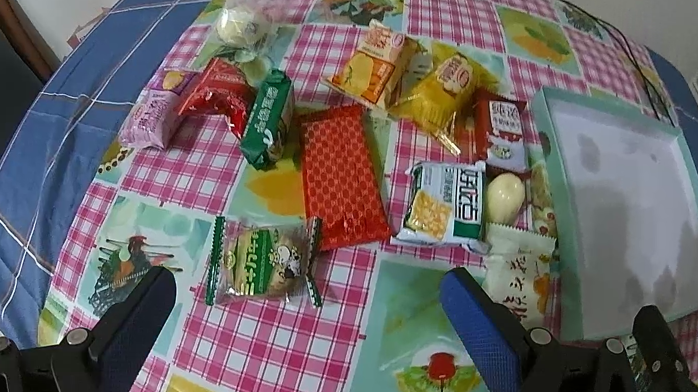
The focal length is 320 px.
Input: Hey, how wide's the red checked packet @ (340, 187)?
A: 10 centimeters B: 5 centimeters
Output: B
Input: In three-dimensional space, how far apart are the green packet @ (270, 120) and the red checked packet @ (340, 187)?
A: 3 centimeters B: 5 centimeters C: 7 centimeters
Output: C
